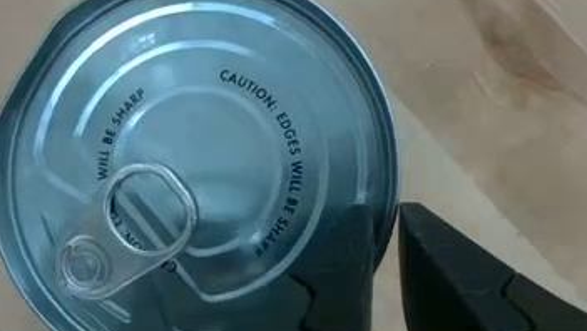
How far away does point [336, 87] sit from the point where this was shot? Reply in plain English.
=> 124 millimeters.
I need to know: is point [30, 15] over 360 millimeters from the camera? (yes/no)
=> no
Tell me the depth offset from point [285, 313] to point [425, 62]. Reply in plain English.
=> It's 73 millimeters farther away.
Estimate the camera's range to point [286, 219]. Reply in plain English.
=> Its depth is about 125 millimeters.
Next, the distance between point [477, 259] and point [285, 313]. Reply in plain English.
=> Roughly 31 millimeters in a straight line.
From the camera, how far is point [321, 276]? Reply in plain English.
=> About 75 millimeters from the camera.
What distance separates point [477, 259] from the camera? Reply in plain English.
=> Around 78 millimeters.
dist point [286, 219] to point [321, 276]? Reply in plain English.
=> My estimate is 50 millimeters.
